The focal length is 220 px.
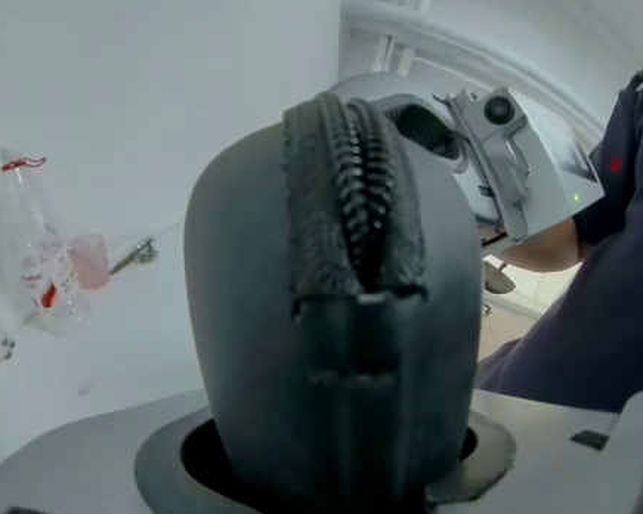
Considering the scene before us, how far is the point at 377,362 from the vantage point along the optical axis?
43mm

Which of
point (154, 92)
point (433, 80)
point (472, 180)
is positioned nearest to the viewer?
point (472, 180)

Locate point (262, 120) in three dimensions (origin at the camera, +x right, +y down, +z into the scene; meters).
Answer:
(-0.255, -0.589, 0.869)

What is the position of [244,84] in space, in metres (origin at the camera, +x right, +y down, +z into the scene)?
(-0.272, -0.609, 0.663)

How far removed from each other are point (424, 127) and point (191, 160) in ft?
2.269

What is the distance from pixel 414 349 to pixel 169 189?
0.705m

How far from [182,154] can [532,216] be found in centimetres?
73.1

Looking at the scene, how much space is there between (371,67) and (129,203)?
188.7 centimetres

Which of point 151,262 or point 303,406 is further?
point 151,262

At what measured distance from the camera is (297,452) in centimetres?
4.5

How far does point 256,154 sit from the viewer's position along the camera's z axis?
0.051 meters

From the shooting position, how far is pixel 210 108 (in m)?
0.571

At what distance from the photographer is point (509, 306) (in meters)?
1.475

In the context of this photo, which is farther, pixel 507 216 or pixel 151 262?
pixel 151 262

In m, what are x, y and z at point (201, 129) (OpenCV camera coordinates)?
(-0.356, -0.384, 0.577)

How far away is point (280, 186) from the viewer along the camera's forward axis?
0.048 m

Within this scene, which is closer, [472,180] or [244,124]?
[472,180]

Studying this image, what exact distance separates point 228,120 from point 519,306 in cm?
225.5

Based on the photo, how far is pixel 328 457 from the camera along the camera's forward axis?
0.142 ft

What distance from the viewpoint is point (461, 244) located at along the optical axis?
0.162ft

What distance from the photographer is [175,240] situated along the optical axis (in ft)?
1.883

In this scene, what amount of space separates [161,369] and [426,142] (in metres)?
0.426

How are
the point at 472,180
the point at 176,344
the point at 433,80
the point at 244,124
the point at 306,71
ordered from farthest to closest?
1. the point at 433,80
2. the point at 306,71
3. the point at 244,124
4. the point at 176,344
5. the point at 472,180
